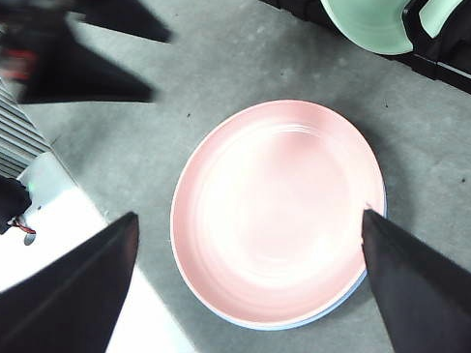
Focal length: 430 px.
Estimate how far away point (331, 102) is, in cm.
44.3
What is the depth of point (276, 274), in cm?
37.3
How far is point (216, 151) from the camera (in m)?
0.440
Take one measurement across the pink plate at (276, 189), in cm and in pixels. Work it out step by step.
Actual span ≈ 19.7 cm
Opposite edges: (240, 324), (311, 104)
Apparent span = sqrt((311 - 240)^2 + (324 - 104)^2) = 231 px
